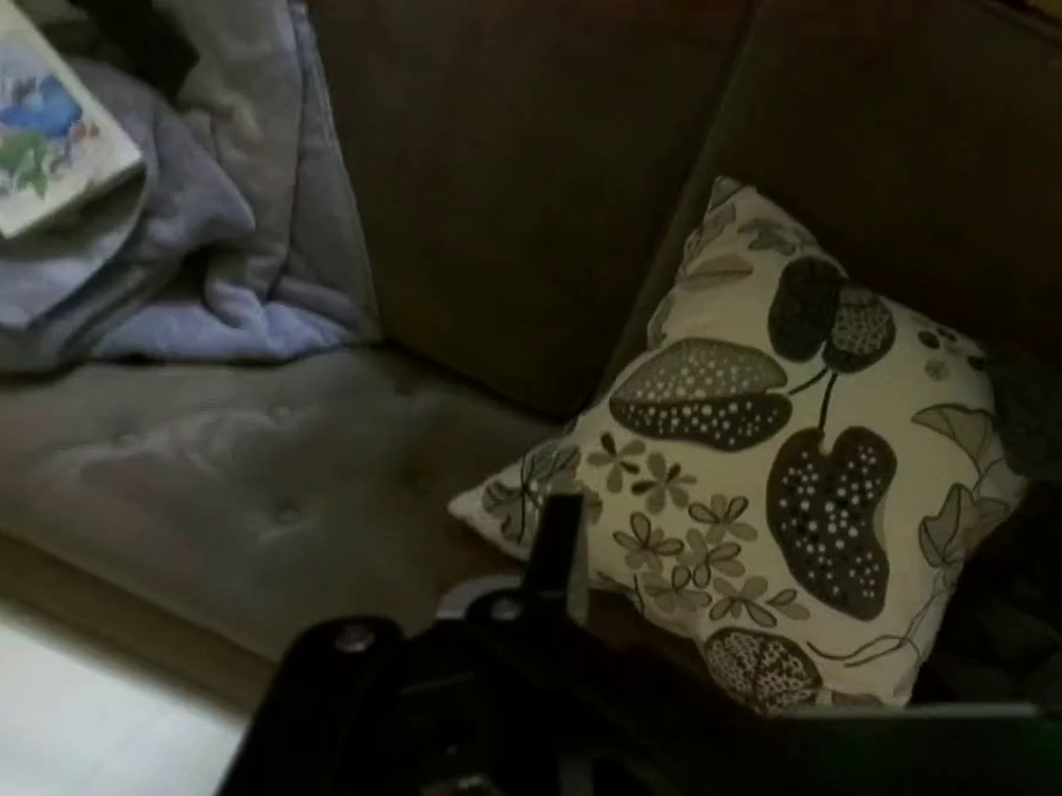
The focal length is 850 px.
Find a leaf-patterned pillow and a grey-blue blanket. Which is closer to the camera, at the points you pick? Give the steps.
Leaf-patterned pillow: pixel (784, 463), depth ~ 65.0 cm
Grey-blue blanket: pixel (203, 267), depth ~ 87.2 cm
Depths: 65.0 < 87.2
Closer to the camera: leaf-patterned pillow
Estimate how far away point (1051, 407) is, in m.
0.641
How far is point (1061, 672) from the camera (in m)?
0.673
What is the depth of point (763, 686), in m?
0.692
